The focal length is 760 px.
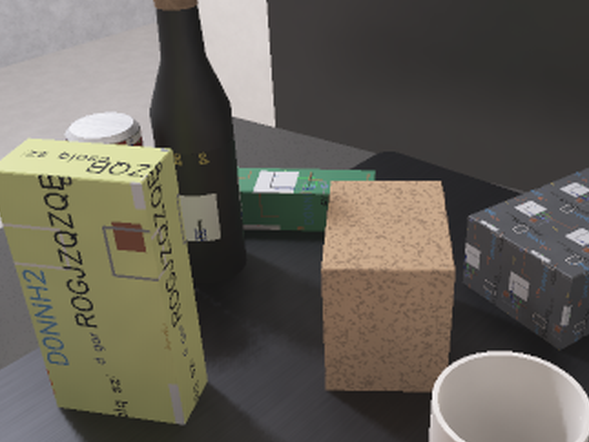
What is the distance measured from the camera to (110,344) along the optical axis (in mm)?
465

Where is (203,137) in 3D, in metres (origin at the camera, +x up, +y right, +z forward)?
(0.060, -0.065, 0.558)

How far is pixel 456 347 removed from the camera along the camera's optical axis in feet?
1.759

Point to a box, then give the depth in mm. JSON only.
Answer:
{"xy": [104, 274], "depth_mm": 437}

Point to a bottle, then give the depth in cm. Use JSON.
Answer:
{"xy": [197, 134], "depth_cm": 55.6}

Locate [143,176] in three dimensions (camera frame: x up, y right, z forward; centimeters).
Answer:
(2.3, -7.8, 40.5)

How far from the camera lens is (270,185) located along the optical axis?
0.677 meters

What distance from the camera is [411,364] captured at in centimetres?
48.8

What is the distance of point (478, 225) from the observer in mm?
563

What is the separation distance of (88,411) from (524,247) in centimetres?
31.5

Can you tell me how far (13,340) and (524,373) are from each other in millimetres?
369

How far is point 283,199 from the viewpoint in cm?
66.9

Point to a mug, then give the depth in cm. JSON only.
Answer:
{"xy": [515, 424], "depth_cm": 43.6}

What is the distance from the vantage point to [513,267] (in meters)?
0.543

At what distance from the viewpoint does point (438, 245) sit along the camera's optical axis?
0.472 meters
